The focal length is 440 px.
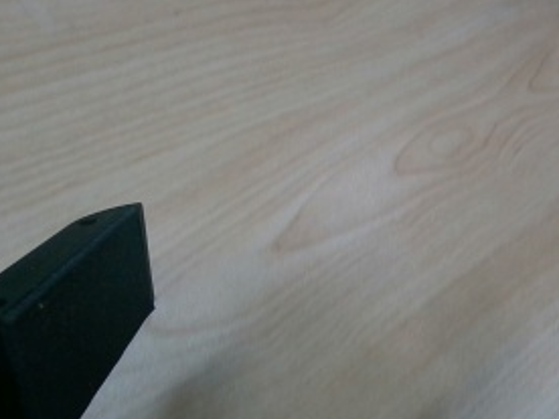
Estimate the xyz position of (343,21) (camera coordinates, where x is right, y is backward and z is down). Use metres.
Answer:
(0.033, -0.224, -0.097)

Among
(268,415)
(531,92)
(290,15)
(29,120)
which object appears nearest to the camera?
(268,415)

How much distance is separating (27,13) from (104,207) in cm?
12.1

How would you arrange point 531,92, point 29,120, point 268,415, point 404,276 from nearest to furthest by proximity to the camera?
point 268,415 < point 404,276 < point 29,120 < point 531,92

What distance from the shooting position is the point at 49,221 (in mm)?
140

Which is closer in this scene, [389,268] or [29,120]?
[389,268]

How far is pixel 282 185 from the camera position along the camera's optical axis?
0.507 feet

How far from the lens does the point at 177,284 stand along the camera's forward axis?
13.0 cm

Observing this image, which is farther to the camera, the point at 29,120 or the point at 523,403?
the point at 29,120

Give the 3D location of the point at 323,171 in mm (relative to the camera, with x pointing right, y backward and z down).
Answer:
(16, -160, -14)

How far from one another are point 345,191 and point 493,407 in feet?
0.26

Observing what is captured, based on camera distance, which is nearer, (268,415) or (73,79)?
(268,415)

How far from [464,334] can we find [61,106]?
6.34 inches

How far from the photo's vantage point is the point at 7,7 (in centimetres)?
20.7

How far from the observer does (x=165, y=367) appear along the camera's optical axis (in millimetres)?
116

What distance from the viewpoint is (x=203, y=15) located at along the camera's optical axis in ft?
0.71

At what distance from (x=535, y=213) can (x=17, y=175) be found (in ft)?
0.59

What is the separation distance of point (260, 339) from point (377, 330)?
0.03 metres

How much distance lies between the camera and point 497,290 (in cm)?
13.3

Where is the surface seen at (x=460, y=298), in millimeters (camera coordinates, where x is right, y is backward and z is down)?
(56, -131, 28)

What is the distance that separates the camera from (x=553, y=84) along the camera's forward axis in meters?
0.21

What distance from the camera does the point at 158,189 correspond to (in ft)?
0.49

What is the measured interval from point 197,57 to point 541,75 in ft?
0.55
